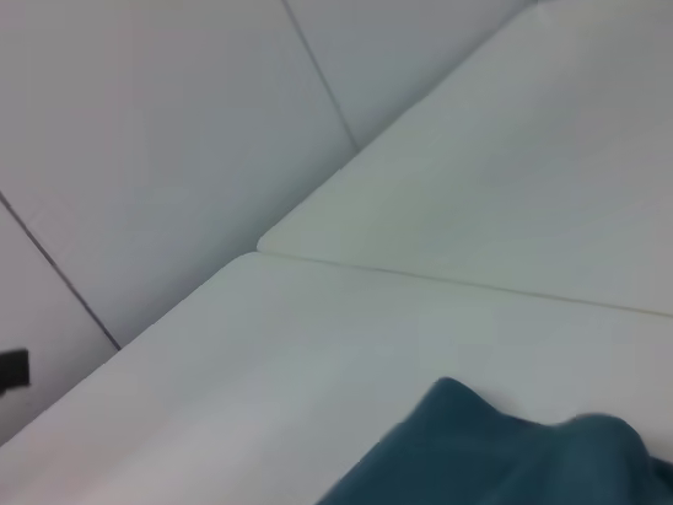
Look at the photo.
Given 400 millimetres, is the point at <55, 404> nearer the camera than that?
No.

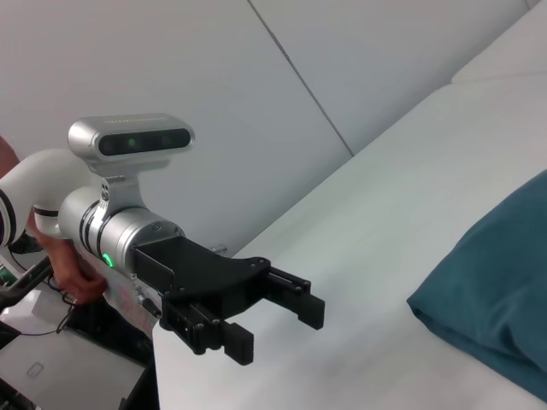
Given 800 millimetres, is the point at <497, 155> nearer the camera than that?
Yes.

